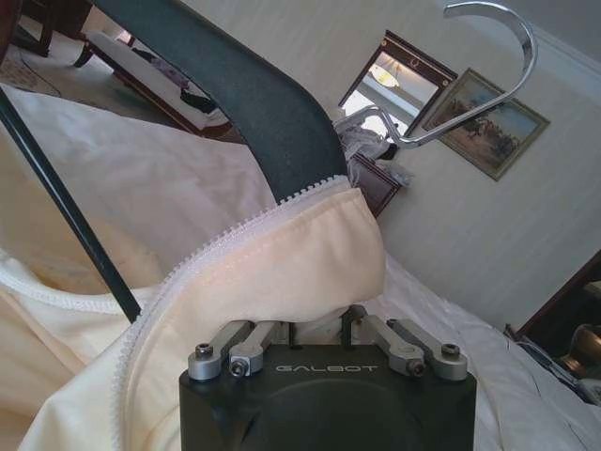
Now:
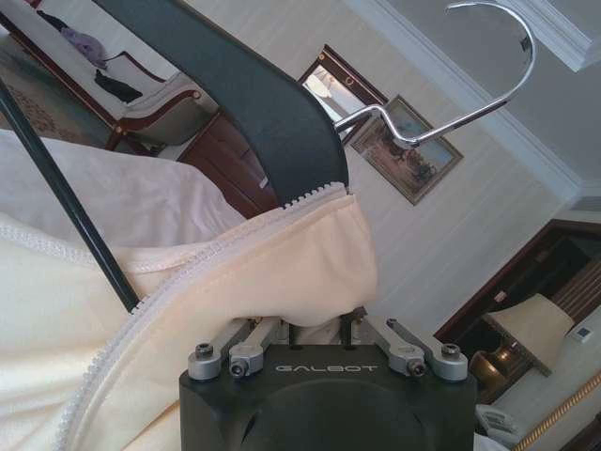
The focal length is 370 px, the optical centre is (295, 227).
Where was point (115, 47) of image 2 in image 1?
hidden
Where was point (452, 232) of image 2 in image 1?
[543, 206]
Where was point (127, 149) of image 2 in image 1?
hidden
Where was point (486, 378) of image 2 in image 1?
[593, 353]
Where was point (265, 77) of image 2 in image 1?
moved
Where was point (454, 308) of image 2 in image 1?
[553, 289]
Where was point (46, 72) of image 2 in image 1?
[141, 99]
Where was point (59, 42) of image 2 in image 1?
[150, 71]
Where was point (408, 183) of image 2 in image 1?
[487, 159]
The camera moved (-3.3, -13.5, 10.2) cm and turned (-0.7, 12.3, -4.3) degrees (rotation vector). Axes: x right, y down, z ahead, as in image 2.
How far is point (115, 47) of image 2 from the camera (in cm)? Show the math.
In image 1: hidden, so can't triangulate
Depth by eye ≈ 349.7 cm
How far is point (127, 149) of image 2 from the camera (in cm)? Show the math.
In image 1: hidden, so can't triangulate
Depth by eye ≈ 333.7 cm
